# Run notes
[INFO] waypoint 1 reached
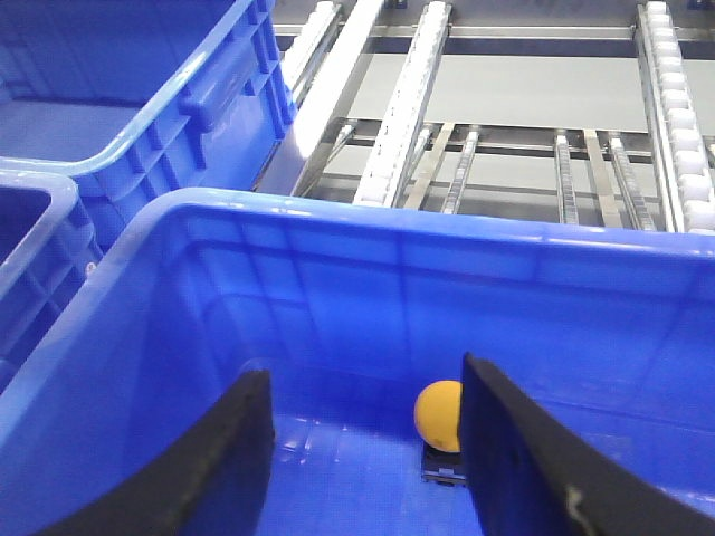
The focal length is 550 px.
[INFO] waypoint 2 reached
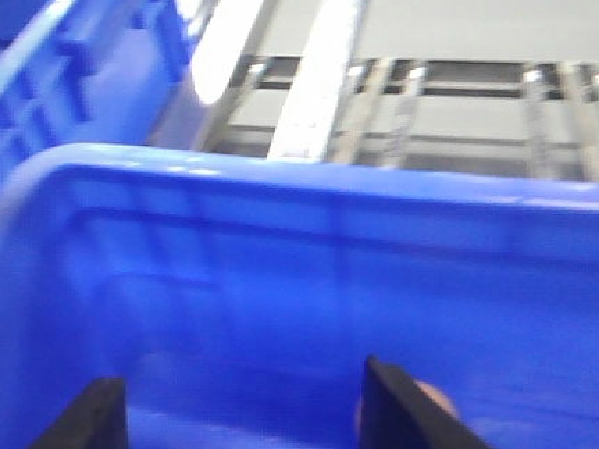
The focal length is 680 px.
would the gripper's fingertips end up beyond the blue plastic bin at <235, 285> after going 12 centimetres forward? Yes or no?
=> No.
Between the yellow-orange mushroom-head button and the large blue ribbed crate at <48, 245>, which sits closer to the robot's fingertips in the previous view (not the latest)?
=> The yellow-orange mushroom-head button.
